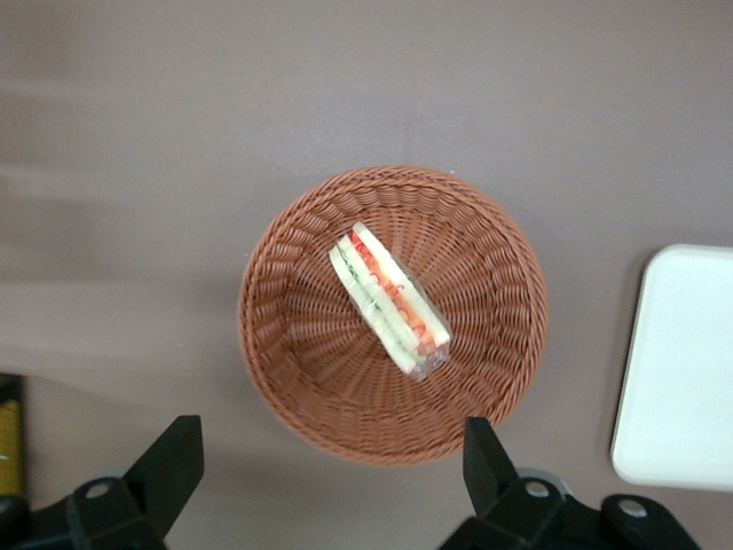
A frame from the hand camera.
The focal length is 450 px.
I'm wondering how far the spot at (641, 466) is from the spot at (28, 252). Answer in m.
About 0.711 m.
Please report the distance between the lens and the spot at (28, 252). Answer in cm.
About 46.6 cm.
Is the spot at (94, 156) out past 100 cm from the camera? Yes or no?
No.
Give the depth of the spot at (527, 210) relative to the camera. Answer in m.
About 0.458 m.
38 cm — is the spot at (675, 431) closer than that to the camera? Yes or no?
No.
